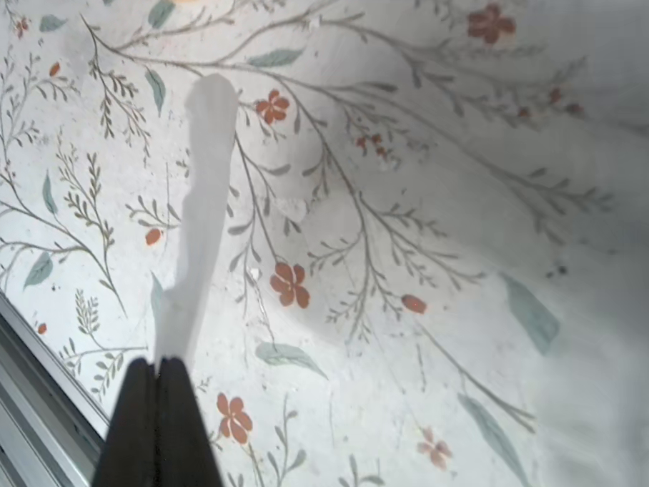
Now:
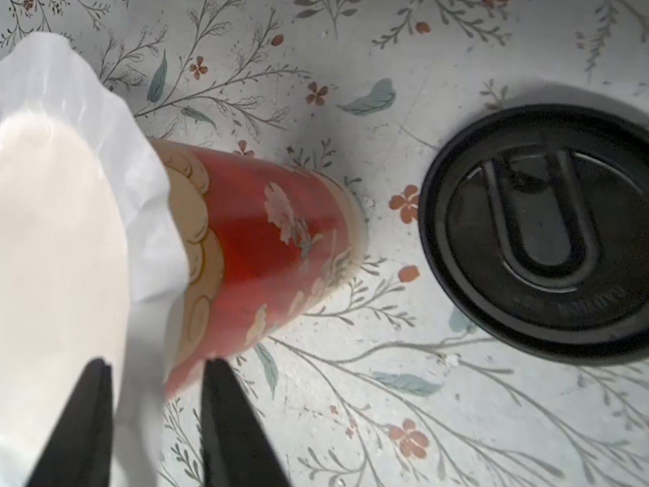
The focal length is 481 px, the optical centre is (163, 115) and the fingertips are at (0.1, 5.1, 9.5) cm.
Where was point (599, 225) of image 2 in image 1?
out of view
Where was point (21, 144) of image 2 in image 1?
out of view
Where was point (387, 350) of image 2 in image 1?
[261, 34]
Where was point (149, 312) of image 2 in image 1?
out of view
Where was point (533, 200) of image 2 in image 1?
out of view
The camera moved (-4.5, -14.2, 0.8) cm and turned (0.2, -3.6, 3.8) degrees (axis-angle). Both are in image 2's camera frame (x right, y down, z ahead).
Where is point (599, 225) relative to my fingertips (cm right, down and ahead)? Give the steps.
In image 1: out of view, so can't triangulate
Estimated depth ≈ 16.7 cm
Right of the camera ≈ 15.2 cm
Down from the camera ≈ 3.6 cm
Offset = (right, down, depth) − fingertips = (15.2, 3.6, 16.7) − (0.1, 5.1, 9.5) = (15.1, -1.5, 7.2) cm
Between the fingers? no
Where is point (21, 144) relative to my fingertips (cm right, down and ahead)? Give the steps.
In image 1: out of view, so can't triangulate
Estimated depth ≈ 13.5 cm
Right of the camera = (x − centre x) × depth ÷ focal length = (21 − 163) × 13.5 ÷ 481 = -4.0 cm
Down from the camera = (y − centre y) × depth ÷ focal length = (144 − 115) × 13.5 ÷ 481 = 0.8 cm
Offset = (right, down, depth) − fingertips = (-4.0, 0.8, 13.5) − (0.1, 5.1, 9.5) = (-4.1, -4.3, 4.0) cm
Between the fingers? no
